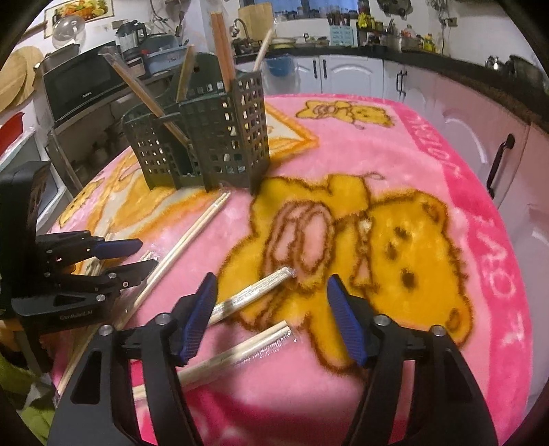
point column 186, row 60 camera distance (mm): 183
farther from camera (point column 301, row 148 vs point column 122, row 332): point column 301, row 148
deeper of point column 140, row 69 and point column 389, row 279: point column 140, row 69
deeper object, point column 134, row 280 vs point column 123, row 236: point column 123, row 236
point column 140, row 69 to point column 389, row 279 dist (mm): 1356
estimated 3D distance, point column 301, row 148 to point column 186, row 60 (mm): 198
